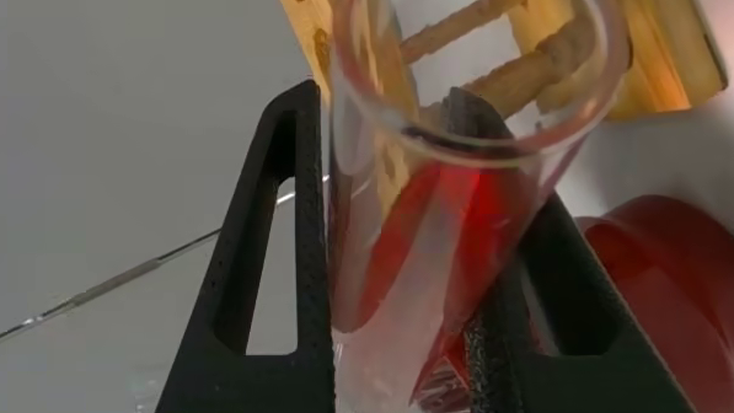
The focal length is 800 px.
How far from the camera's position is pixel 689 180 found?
0.776 feet

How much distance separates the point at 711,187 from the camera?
22.9 centimetres

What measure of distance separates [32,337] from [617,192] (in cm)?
27.0

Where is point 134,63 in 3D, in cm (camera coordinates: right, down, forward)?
(-11.4, -7.0, 37.7)

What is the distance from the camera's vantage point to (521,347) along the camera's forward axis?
85 millimetres

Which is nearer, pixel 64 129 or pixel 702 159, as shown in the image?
pixel 702 159

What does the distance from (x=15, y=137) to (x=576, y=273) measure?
1.091ft

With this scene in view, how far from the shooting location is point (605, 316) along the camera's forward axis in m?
0.088

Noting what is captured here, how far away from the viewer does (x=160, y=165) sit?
1.257 ft

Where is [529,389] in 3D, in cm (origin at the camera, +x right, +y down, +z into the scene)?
(1.6, 1.8, 8.0)

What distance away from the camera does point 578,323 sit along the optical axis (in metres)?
0.092

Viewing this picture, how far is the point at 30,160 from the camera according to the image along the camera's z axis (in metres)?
0.366

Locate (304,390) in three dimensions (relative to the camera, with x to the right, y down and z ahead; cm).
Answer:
(-0.6, 1.8, 8.0)

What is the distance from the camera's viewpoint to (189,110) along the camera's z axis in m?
0.385

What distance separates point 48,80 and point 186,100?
0.066 m

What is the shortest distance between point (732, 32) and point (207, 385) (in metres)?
0.165

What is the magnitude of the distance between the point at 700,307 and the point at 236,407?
0.171 meters

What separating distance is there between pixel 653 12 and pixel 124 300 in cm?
28.0

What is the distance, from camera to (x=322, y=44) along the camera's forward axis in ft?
0.641
